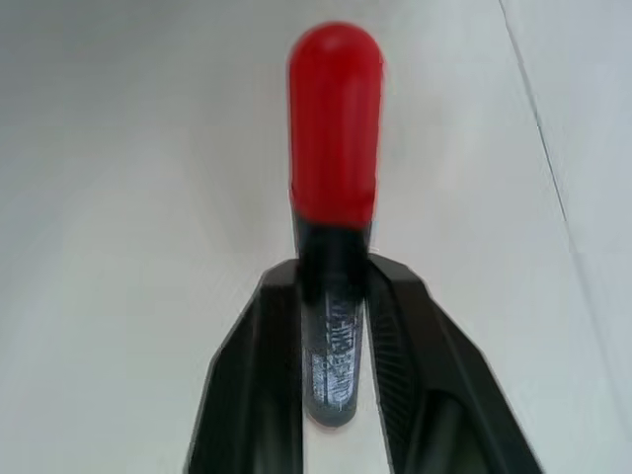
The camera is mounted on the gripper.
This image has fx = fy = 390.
Query: Report the depth value at point (x=617, y=362).
1: 20.3 cm
2: 42.1 cm
Result: 1
Query: What's the depth to point (x=542, y=119)?
1: 29.9 cm
2: 18.6 cm
Result: 2
Query: What's the spatial distance between point (x=542, y=119) and point (x=353, y=167)?
1: 3.0 cm
2: 5.2 cm
3: 16.0 cm
4: 9.1 cm
Result: 3
Query: I'd like to know which is nearer the camera: point (x=346, y=364) or point (x=310, y=81).
1: point (x=310, y=81)
2: point (x=346, y=364)
Result: 1
Query: Point (x=353, y=167): more than 10 cm from the lens or not?
1: Yes
2: No
Result: 2
Query: Where along the depth axis is point (x=308, y=277), counting from the camera?
1: 14.8 cm
2: 8.9 cm
Result: 2
Query: What's the distance from my viewpoint to point (x=489, y=378)?
1: 12.3 cm
2: 6.3 cm
Result: 2
Query: I'm wondering how far point (x=310, y=81) is from point (x=617, y=362).
1: 23.2 cm
2: 43.7 cm
3: 12.3 cm
Result: 1
